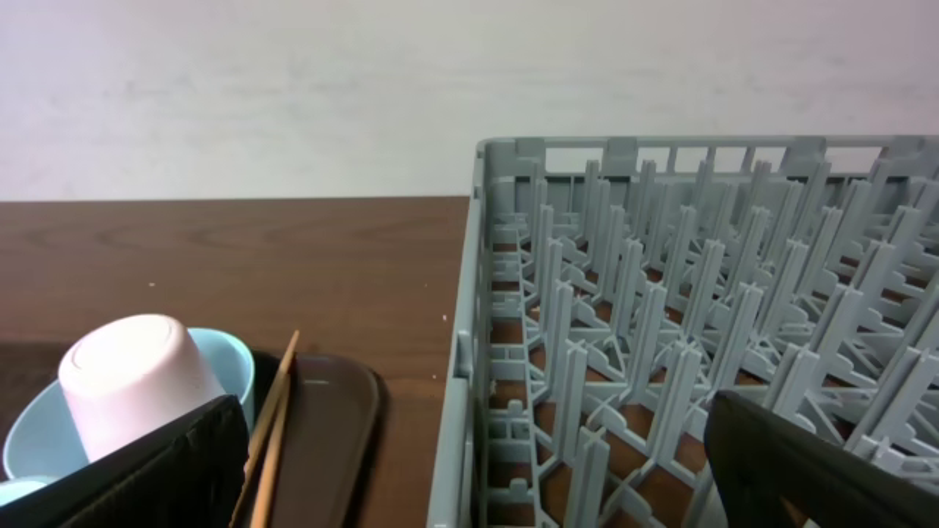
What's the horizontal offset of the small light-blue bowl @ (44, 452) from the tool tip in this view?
left: 22.8 centimeters
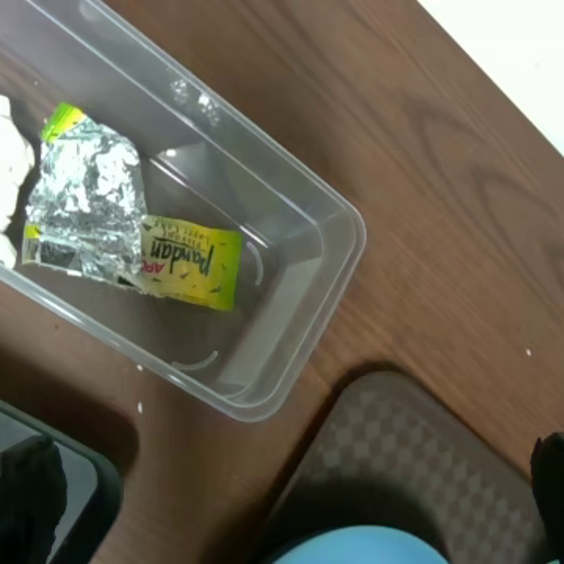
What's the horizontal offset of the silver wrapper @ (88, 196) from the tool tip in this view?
left: 11.8 centimeters
